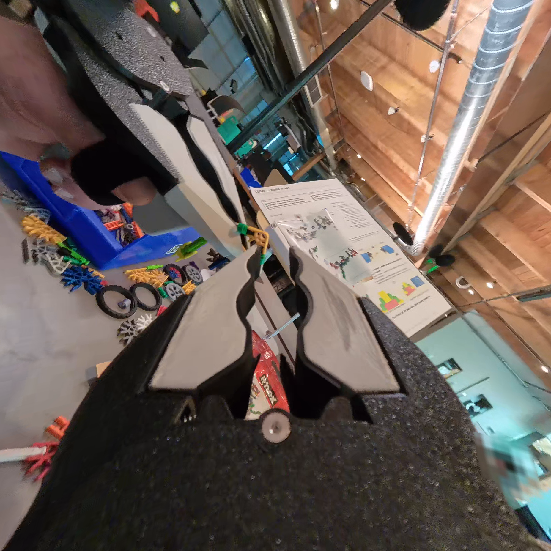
estimated depth of point (467,37) ... 218.2 cm.
nearer the camera, point (182,382) or point (124,182) ... Point (182,382).
point (73,442) depth estimate ... 5.3 cm.
viewer distance to point (333,338) ... 7.7 cm.
